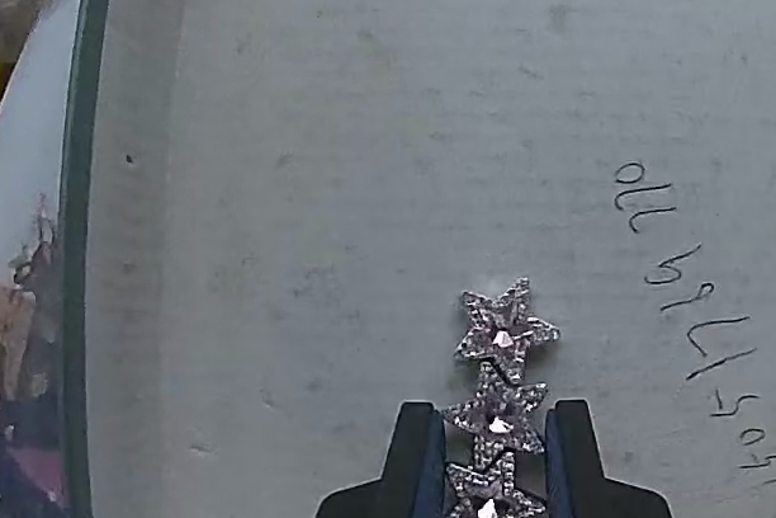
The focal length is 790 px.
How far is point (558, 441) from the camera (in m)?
0.109
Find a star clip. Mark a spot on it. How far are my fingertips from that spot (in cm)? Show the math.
Where the fingertips would meet: at (496, 430), depth: about 13.1 cm
Star clip: at (505, 329), depth: about 12.7 cm
Forward = object depth - fingertip depth = 12.7 - 13.1 = -0.4 cm
Right of the fingertips: about 0.1 cm
Down from the fingertips: about -1.8 cm
Straight-line distance = sqrt(forward^2 + right^2 + down^2) = sqrt((-0.4)^2 + 0.1^2 + (-1.8)^2) = 1.8 cm
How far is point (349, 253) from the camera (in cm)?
13.2
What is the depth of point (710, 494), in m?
0.128
